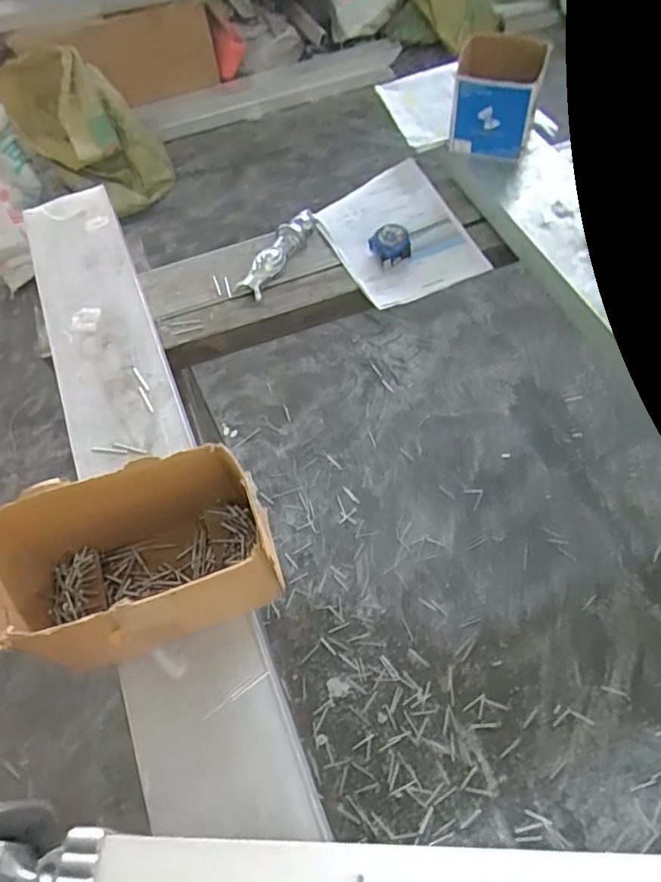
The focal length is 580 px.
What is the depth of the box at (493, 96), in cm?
97.8
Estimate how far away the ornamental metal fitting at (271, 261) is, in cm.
98.7
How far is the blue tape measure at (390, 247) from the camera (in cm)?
96.1
